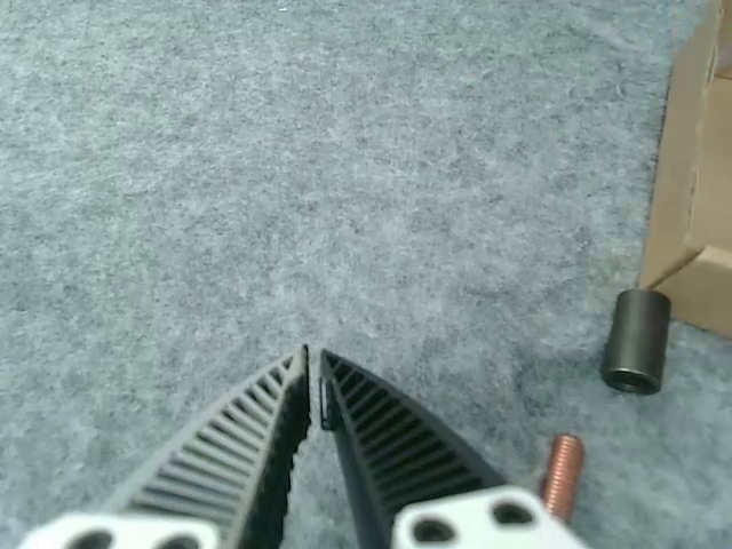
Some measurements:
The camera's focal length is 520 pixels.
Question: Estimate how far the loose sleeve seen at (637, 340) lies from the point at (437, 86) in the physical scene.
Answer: 143 millimetres

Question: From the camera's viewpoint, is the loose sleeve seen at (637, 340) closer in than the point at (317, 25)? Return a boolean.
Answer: true

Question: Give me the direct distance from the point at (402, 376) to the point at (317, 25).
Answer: 185 millimetres

